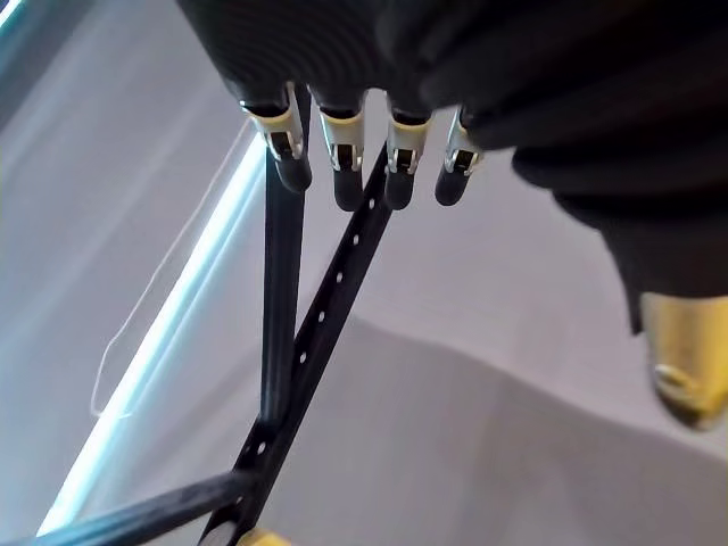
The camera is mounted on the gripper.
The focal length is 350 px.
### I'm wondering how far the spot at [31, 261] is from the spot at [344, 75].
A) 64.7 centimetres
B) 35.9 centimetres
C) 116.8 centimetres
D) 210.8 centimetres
C)

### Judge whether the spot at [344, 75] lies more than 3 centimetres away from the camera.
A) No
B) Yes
B)

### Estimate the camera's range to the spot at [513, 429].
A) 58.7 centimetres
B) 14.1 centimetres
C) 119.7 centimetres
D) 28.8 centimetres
A)

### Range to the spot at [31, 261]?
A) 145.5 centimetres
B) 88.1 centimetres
B)

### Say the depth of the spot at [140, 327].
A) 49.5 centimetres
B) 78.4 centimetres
B)

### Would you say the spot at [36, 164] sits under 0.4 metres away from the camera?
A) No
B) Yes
A)

